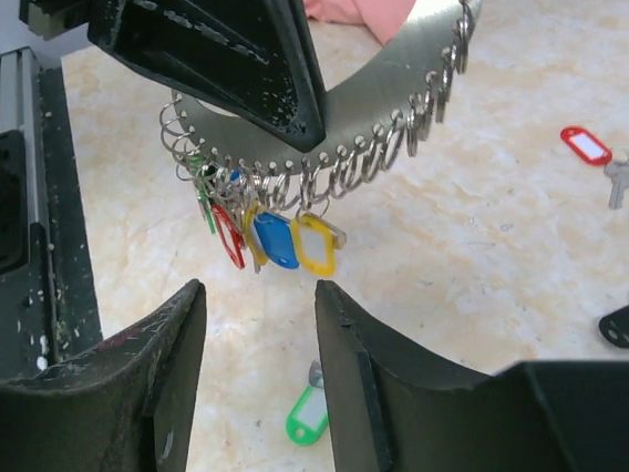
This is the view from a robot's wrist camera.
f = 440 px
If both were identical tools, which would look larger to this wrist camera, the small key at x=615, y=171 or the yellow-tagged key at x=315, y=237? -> the yellow-tagged key
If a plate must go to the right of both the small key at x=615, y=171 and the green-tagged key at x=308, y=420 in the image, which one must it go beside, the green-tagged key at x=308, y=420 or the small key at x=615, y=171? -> the small key
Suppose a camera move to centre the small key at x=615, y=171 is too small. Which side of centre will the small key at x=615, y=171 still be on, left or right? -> right
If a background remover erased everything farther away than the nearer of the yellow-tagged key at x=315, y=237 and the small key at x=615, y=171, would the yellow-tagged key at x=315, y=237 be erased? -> no
